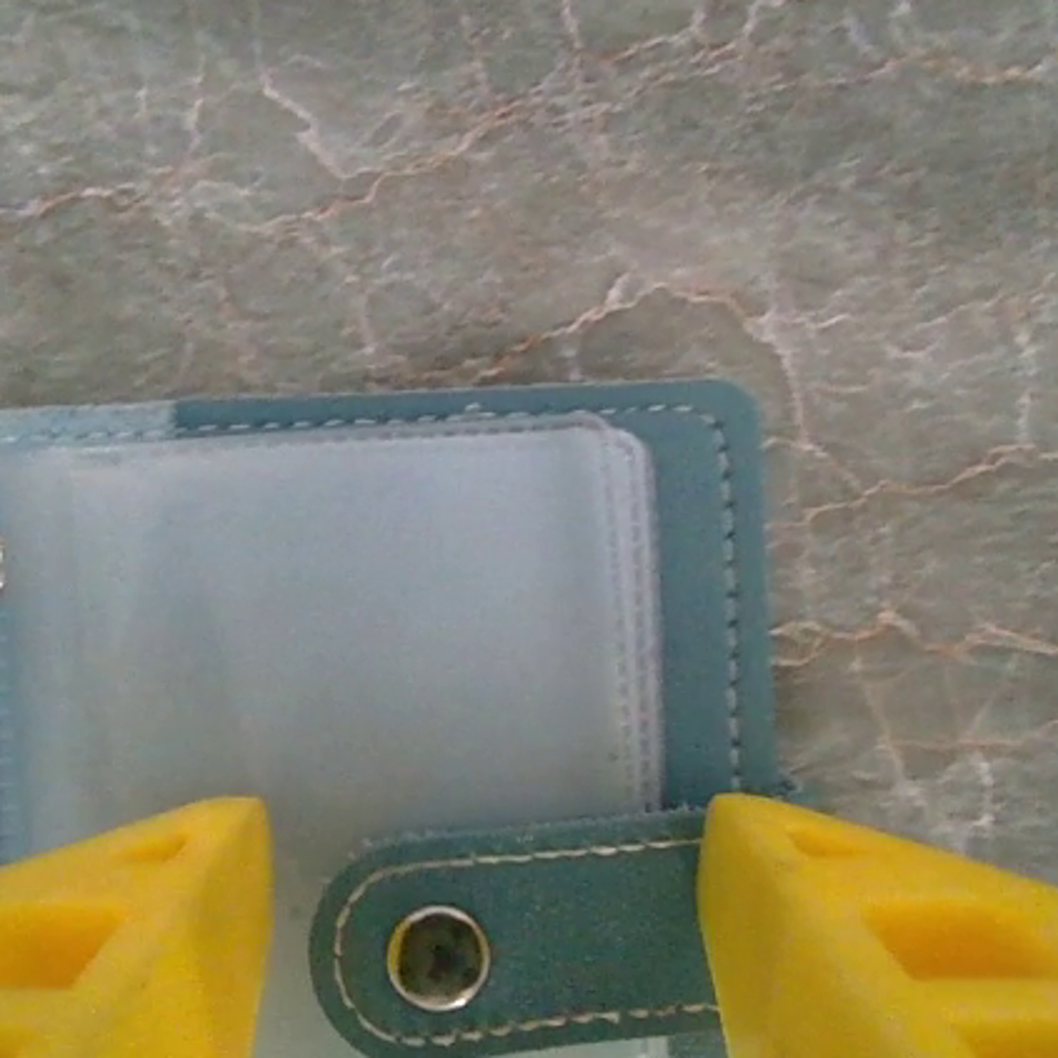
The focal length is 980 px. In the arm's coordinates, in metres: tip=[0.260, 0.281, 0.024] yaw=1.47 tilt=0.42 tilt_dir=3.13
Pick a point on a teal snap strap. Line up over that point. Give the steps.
Teal snap strap: at (526, 946)
Going straight down, the gripper lands at: (489, 842)
Gap right in the picture ~ 0.004 m
Gap up in the picture ~ -0.009 m
Picture right, in the arm's axes = (cos(yaw), sin(yaw)) = (cos(1.47), sin(1.47)) = (0.101, 0.995)
Picture up, in the arm's axes = (-sin(yaw), cos(yaw)) = (-0.995, 0.101)
Move = gap right * picture right + gap up * picture up = 0.004 * (0.101, 0.995) + (-0.009) * (-0.995, 0.101) = (0.009, 0.003) m
Target = tip + move = (0.260, 0.281) + (0.009, 0.003) = (0.269, 0.284) m
Length of the move = sqrt(0.009**2 + 0.003**2) = 0.009 m
Lined up already (within 0.02 m)? 0.009 < 0.02, so yes
